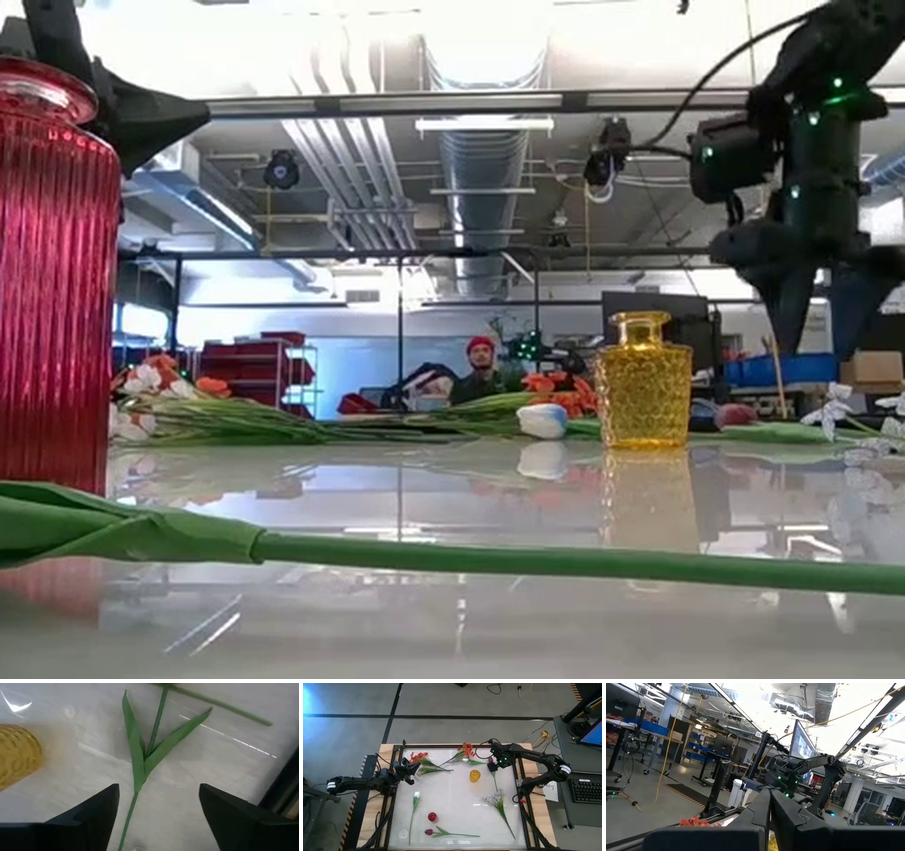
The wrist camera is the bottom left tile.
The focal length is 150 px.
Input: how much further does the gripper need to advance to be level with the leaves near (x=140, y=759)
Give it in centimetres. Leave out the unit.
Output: 6.8
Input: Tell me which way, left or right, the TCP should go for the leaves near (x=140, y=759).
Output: left
